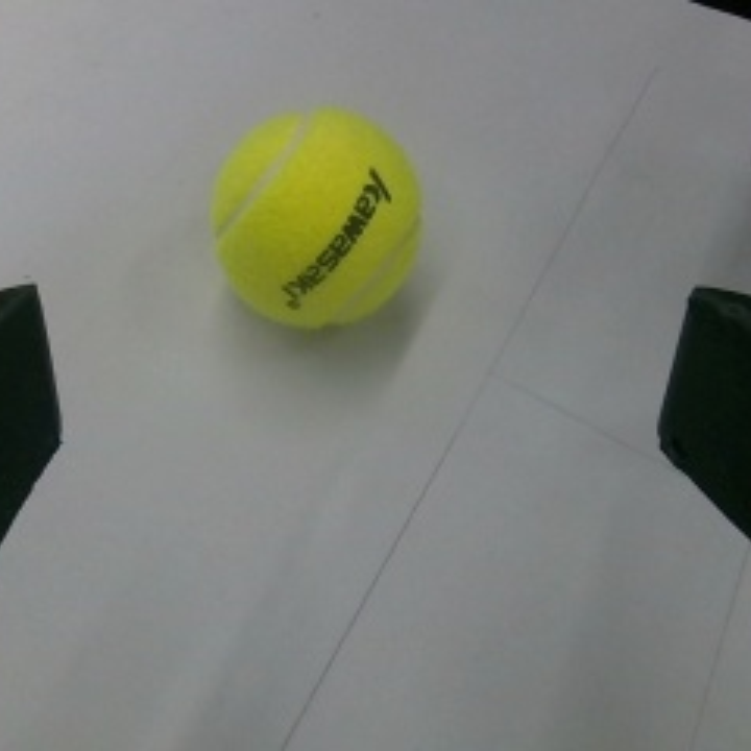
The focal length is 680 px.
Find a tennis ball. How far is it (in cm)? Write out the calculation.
Location: (317, 217)
Edges: (301, 114), (336, 324)
Apparent size = sqrt((336 - 301)^2 + (324 - 114)^2) = 213 px
Physical size: about 6.1 cm
Distance from the camera = focal length * physical size / apparent size = 680 * 6.1 / 213 = 19.5 cm
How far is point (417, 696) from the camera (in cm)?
18.0
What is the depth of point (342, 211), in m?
0.184
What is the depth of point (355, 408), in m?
0.222
